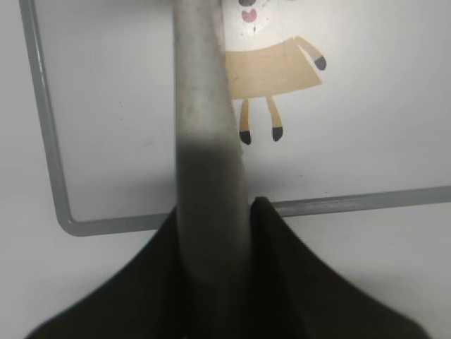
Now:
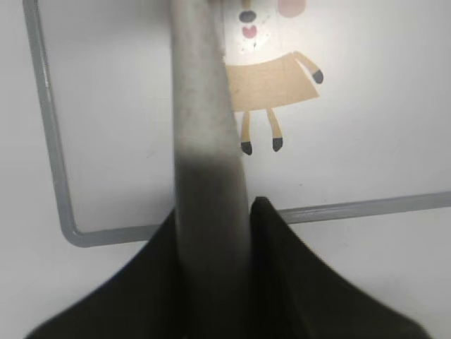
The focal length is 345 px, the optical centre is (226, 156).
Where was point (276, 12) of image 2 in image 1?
out of view
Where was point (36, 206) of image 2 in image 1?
[33, 195]
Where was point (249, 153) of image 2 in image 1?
[248, 143]
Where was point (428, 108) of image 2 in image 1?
[436, 96]
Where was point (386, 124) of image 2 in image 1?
[392, 113]
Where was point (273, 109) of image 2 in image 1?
[273, 96]
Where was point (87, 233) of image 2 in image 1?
[84, 222]
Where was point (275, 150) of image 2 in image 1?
[275, 139]
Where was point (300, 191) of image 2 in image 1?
[300, 183]
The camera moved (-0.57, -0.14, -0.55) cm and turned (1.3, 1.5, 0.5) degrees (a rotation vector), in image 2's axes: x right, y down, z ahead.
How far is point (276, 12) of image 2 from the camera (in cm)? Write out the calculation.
Match in image 1: out of view, so can't triangulate
Estimated depth ≈ 17.1 cm
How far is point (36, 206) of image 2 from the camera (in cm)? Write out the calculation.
Match in image 1: (33, 195)
Lens distortion: small
Without the rotation = (33, 195) rotated by (-1.3, -1.5, -0.5) degrees = (21, 205)
Shift in x = 21 - 36 = -15 px
Pixels from centre = 21 - 226 = -205 px
Depth = (focal length · move right - pixels from centre · move ahead) / shift = (345 · (-0.57) - (-205) · (-0.55)) / (-15) = (-196.65 - 112.75) / (-15) = -309.4 / (-15) = 20.6 cm
